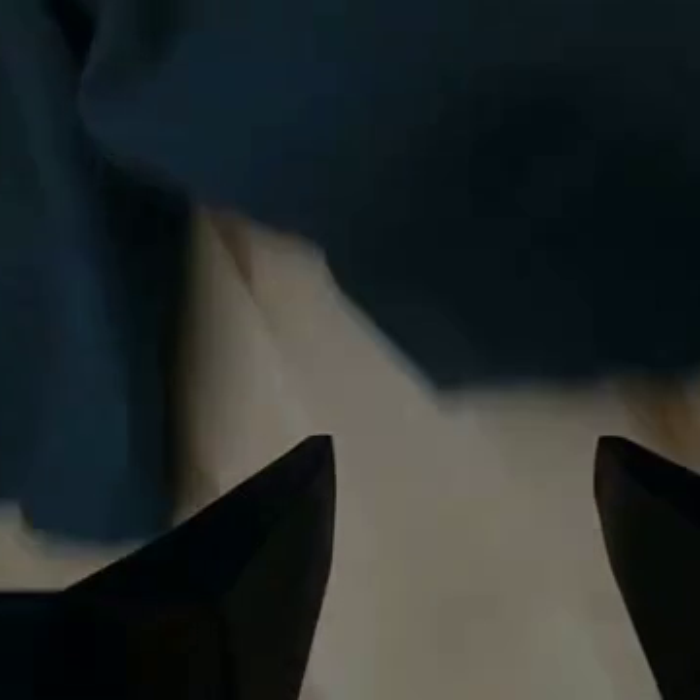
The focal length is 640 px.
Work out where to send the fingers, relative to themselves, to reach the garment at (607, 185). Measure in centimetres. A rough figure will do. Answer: 4 to the right, 4 up and 7 forward
